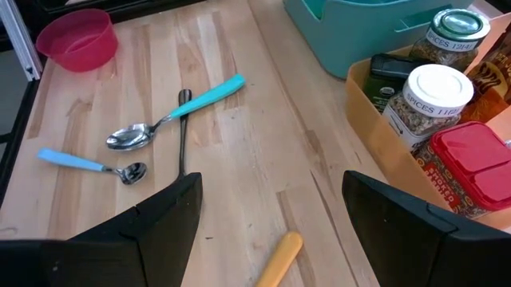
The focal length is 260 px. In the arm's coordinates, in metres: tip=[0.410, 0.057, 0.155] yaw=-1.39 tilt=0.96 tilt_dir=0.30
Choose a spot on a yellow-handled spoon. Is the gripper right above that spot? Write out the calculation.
Yellow-handled spoon: pixel (275, 259)
Going straight down, the gripper lands at: (295, 256)
Error right in the image ≈ -0.020 m
Error up in the image ≈ -0.002 m
Image right, in the arm's axes = (cos(yaw), sin(yaw)) = (cos(-1.39), sin(-1.39)) = (0.180, -0.984)
Image up, in the arm's axes = (-sin(yaw), cos(yaw)) = (0.984, 0.180)
Move = error right * image right + error up * image up = -0.020 * (0.180, -0.984) + (-0.002) * (0.984, 0.180) = (-0.006, 0.019) m
Target = tip + move = (0.410, 0.057) + (-0.006, 0.019) = (0.404, 0.076) m
Distance to move = sqrt((-0.006)^2 + 0.019^2) = 0.01992 m
Lined up (within 0.02 m)? 0.01992 < 0.02, so yes
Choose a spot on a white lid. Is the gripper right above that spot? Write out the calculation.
White lid: pixel (435, 84)
Going straight down, the gripper lands at: (295, 256)
Error right in the image ≈ 0.119 m
Error up in the image ≈ 0.100 m
Image right, in the arm's axes = (cos(yaw), sin(yaw)) = (cos(-1.39), sin(-1.39)) = (0.180, -0.984)
Image up, in the arm's axes = (-sin(yaw), cos(yaw)) = (0.984, 0.180)
Move = error right * image right + error up * image up = 0.119 * (0.180, -0.984) + 0.100 * (0.984, 0.180) = (0.120, -0.099) m
Target = tip + move = (0.410, 0.057) + (0.120, -0.099) = (0.530, -0.042) m
Distance to move = sqrt(0.120^2 + (-0.099)^2) = 0.156 m
Lined up (within 0.02 m)? 0.156 >= 0.02, so no
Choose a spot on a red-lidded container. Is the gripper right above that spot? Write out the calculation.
Red-lidded container: pixel (471, 151)
Going straight down, the gripper lands at: (295, 256)
Error right in the image ≈ 0.137 m
Error up in the image ≈ 0.055 m
Image right, in the arm's axes = (cos(yaw), sin(yaw)) = (cos(-1.39), sin(-1.39)) = (0.180, -0.984)
Image up, in the arm's axes = (-sin(yaw), cos(yaw)) = (0.984, 0.180)
Move = error right * image right + error up * image up = 0.137 * (0.180, -0.984) + 0.055 * (0.984, 0.180) = (0.079, -0.125) m
Target = tip + move = (0.410, 0.057) + (0.079, -0.125) = (0.489, -0.068) m
Distance to move = sqrt(0.079^2 + (-0.125)^2) = 0.148 m
Lined up (within 0.02 m)? 0.148 >= 0.02, so no
